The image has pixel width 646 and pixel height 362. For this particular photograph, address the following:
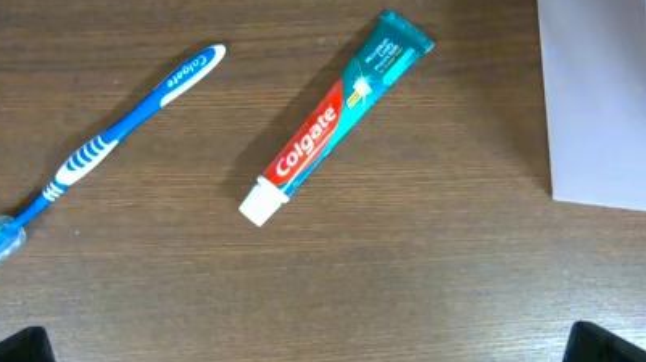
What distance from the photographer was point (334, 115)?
0.289 meters

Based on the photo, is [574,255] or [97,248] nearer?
[97,248]

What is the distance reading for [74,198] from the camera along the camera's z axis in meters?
0.294

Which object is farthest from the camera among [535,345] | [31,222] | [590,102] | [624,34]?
[535,345]

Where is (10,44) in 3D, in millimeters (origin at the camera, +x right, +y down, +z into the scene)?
(-177, -77, 288)

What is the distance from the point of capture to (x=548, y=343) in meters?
0.322

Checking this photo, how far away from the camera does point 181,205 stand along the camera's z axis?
11.79 inches

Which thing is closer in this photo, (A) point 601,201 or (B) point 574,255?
(A) point 601,201

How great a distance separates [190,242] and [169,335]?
0.181ft

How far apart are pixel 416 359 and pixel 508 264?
0.079 metres

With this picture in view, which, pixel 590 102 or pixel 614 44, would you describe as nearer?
pixel 614 44

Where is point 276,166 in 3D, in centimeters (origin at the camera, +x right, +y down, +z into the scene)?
(-2.6, -0.8, 28.5)

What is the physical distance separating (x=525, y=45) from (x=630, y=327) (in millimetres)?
185

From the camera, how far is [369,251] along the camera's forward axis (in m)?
0.310

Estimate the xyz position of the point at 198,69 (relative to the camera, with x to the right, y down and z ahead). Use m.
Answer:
(-0.069, -0.062, 0.289)

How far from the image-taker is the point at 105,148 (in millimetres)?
286

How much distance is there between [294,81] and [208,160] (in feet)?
0.221

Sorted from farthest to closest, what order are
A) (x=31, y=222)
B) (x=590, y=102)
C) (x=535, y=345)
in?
(x=535, y=345) → (x=31, y=222) → (x=590, y=102)

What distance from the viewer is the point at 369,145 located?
1.012ft

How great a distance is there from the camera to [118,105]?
29.5cm

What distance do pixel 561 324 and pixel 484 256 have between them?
0.065 metres

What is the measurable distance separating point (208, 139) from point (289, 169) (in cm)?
5.3

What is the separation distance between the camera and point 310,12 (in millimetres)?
303
